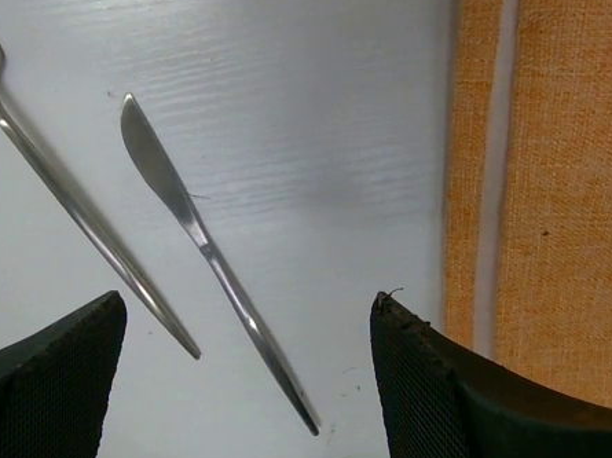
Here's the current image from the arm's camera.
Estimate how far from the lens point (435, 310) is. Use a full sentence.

The distance from the camera to point (435, 310) comes out to 27.3 cm.

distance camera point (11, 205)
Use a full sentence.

The scene depth at point (11, 205) is 24.3 cm.

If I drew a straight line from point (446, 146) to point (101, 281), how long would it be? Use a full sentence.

The 3D distance between point (446, 146) and point (101, 281) comes to 17.6 cm.

